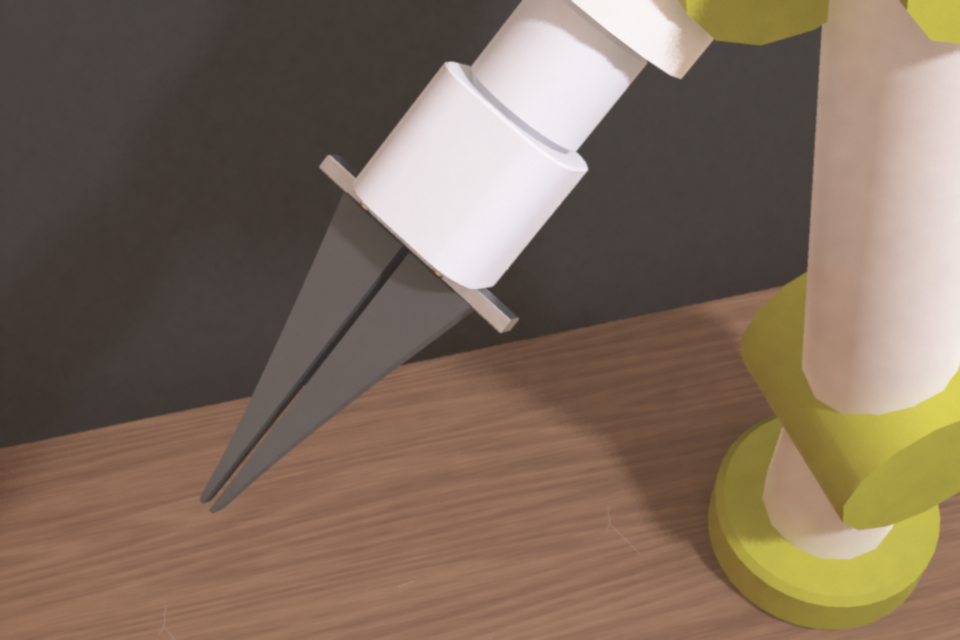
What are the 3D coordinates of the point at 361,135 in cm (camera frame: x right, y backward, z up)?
(-6.2, -83.7, 9.7)

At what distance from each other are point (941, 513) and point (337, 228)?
45.5 cm

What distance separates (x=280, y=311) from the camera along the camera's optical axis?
943 millimetres

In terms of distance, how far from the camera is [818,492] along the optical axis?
0.768 m

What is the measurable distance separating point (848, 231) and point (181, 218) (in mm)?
397

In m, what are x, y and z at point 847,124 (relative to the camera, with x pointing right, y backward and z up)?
(0.125, -0.541, 0.066)

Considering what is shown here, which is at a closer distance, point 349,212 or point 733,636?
point 349,212

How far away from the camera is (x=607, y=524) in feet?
2.820

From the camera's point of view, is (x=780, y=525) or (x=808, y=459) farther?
(x=780, y=525)

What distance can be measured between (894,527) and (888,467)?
142 millimetres

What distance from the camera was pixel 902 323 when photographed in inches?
24.70

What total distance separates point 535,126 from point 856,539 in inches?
14.51

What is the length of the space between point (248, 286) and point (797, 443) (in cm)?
33.9

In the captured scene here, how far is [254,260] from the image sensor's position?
89.8cm

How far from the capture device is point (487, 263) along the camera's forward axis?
20.83 inches

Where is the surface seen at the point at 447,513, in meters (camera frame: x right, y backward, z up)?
(-0.018, -0.862, -0.104)

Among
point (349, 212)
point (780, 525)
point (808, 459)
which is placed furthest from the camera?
point (780, 525)

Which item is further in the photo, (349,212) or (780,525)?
(780,525)

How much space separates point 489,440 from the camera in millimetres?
888

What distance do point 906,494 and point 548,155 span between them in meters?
0.305

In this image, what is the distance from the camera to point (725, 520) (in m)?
0.825

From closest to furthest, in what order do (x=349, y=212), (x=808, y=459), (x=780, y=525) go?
(x=349, y=212) < (x=808, y=459) < (x=780, y=525)

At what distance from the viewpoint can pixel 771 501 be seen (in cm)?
81.6
